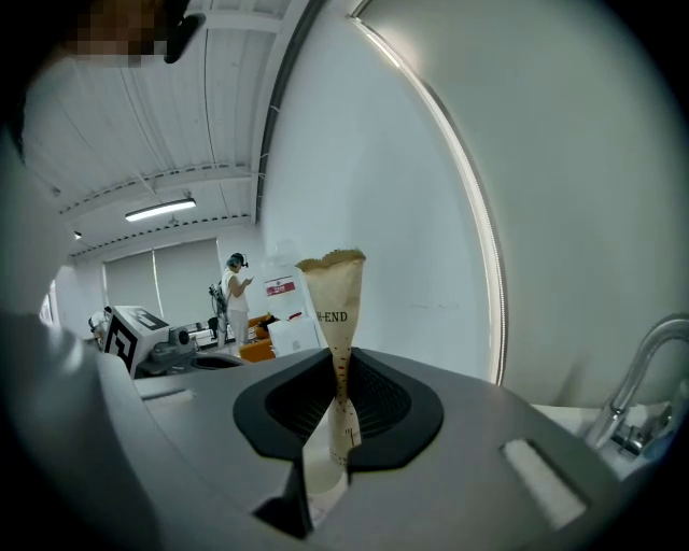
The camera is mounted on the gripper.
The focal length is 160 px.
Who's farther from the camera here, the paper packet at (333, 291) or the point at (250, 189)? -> The point at (250, 189)
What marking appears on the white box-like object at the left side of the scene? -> A bold black-and-white square pattern
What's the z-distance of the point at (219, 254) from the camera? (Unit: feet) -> 10.5 feet
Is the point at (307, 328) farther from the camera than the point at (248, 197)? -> No
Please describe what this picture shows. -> The picture shows a fisheye view of a gripper holding a brown paper packet upright in a white-walled room, with a faucet on the right and a person in white standing in the background.
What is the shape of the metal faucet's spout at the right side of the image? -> The spout of the faucet is curved in an arch.
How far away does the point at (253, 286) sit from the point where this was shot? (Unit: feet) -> 11.4 feet
